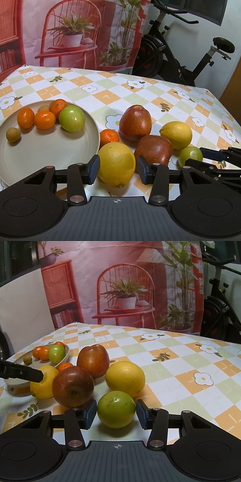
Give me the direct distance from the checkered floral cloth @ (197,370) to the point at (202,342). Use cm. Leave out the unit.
15.9
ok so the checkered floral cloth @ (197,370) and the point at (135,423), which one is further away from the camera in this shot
checkered floral cloth @ (197,370)
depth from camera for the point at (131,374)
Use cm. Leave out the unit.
18.5
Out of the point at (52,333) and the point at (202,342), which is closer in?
point at (202,342)
